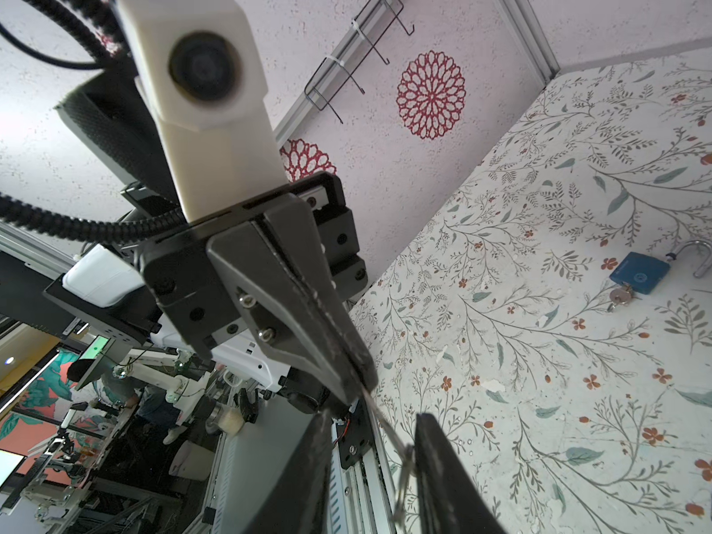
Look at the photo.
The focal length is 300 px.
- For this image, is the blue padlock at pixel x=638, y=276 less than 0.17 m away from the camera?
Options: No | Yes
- No
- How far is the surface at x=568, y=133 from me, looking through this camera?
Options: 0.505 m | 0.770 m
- 0.505 m
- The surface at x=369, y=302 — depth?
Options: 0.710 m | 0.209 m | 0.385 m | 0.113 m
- 0.710 m
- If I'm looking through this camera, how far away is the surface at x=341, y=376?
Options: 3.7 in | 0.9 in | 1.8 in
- 3.7 in
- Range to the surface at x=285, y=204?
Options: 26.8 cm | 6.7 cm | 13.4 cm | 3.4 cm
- 13.4 cm
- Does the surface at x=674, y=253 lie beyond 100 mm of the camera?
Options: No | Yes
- Yes
